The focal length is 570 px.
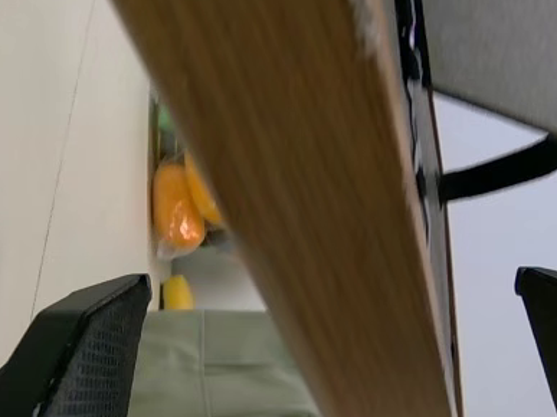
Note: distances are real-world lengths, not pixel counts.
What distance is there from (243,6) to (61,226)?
0.789 feet

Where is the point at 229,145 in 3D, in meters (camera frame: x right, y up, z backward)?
(-0.006, 0.008, -0.070)

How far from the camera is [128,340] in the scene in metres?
0.091

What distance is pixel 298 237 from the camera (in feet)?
0.255

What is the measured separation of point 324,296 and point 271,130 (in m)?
0.028

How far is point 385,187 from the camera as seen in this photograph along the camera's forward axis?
72mm

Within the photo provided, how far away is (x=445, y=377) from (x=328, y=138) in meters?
0.052

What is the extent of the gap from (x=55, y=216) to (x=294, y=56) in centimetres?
23.5

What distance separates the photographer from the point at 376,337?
0.089m

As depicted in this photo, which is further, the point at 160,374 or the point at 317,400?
the point at 160,374

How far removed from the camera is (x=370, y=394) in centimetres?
9.8

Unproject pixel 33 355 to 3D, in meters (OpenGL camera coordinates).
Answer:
(-0.029, -0.018, -0.067)

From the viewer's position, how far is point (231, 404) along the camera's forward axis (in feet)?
1.295

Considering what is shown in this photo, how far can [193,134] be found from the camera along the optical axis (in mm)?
70

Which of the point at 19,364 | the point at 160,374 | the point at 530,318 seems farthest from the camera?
the point at 160,374

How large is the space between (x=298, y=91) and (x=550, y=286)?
0.178ft

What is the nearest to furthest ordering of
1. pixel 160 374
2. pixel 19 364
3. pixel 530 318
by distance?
pixel 19 364 < pixel 530 318 < pixel 160 374

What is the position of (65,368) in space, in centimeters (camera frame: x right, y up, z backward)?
(-2.5, -1.9, -6.5)

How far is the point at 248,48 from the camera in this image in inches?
2.50

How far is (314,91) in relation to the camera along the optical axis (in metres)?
0.066

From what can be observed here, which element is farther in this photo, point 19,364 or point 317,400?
point 317,400

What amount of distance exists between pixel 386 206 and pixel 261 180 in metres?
0.017
